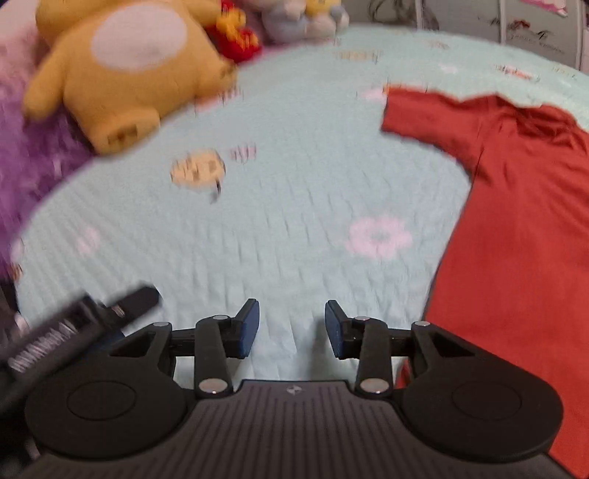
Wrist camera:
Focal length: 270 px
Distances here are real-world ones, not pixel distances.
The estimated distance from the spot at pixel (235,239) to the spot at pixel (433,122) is 31 cm.
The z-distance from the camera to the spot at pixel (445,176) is 27 cm.
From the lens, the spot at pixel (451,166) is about 27 cm away.
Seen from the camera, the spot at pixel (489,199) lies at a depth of 22 cm.
